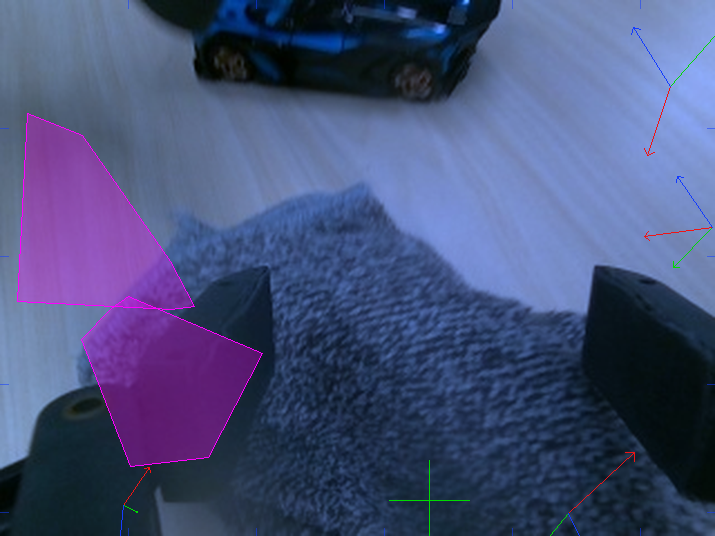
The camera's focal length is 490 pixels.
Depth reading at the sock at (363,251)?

5in.

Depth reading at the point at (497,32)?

10in.

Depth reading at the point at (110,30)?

11in.

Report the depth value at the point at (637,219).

7in.

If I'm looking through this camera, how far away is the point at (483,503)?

3in.

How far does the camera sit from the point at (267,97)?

9in.

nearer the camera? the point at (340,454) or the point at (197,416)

The point at (197,416).

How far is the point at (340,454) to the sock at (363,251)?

2in.

